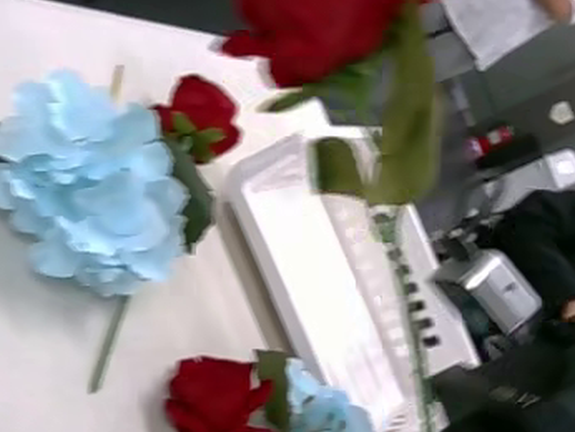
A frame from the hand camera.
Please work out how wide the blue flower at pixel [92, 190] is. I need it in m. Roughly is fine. I'd put it at 0.12 metres.
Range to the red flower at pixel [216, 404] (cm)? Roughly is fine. Roughly 50 centimetres.
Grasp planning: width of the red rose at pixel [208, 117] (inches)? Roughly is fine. About 3 inches across.
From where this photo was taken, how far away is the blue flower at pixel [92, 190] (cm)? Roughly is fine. The camera is 43 centimetres from the blue flower at pixel [92, 190].
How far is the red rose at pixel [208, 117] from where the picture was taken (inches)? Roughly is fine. I'd say 24 inches.
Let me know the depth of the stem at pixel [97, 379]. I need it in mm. Its depth is about 479 millimetres.
